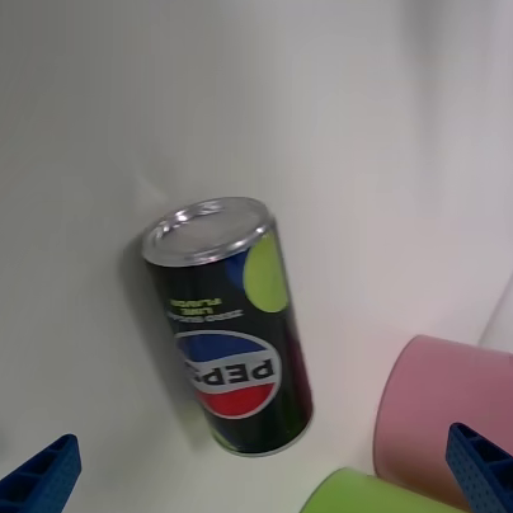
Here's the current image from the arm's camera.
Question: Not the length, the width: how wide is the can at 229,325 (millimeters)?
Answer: 48

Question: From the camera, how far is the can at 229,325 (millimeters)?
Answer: 184

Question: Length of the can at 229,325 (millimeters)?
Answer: 115

